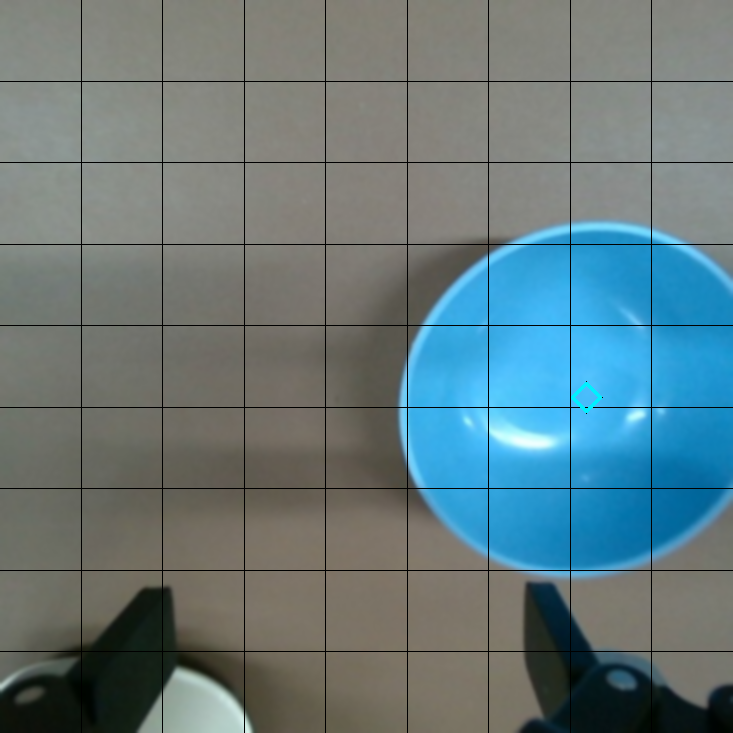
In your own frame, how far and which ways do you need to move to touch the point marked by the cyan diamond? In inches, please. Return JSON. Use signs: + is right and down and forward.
{"right_in": 3.9, "down_in": -1.7, "forward_in": 4.2}
